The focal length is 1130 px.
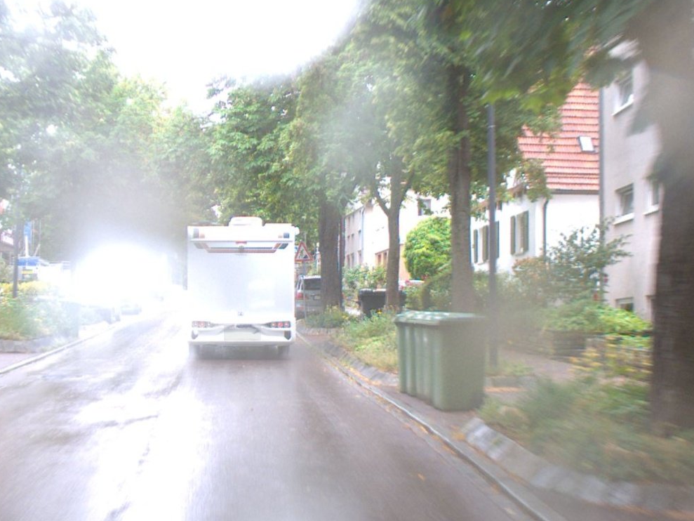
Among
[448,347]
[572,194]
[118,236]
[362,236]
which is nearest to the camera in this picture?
[448,347]

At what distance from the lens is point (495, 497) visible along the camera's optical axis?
8.25 metres

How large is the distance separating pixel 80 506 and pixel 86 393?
7854mm

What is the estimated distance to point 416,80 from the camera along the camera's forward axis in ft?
58.9

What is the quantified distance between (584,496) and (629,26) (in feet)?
11.6

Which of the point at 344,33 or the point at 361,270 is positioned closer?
the point at 344,33

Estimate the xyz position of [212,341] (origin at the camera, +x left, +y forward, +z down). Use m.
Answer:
(2.69, 22.48, 1.55)

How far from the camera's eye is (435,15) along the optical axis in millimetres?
11082

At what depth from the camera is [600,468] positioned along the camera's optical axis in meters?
8.15

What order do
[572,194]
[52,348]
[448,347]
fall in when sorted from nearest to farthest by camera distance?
1. [448,347]
2. [52,348]
3. [572,194]

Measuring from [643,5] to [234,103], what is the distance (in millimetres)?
29042

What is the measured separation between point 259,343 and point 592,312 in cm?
687

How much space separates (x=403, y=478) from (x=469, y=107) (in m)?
9.69

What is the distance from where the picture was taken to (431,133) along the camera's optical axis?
754 inches

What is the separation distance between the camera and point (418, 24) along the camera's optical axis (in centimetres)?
1117

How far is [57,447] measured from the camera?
10433mm

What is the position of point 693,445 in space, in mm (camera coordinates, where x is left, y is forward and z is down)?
(-2463, 8262, 1259)

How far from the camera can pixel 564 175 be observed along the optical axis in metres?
38.8

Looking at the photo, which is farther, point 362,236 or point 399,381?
point 362,236

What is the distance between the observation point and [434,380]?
1367 centimetres

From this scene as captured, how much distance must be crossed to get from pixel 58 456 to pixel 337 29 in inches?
376

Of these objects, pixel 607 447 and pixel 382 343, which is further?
pixel 382 343

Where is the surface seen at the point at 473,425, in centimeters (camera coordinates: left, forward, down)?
(-120, 1093, 151)
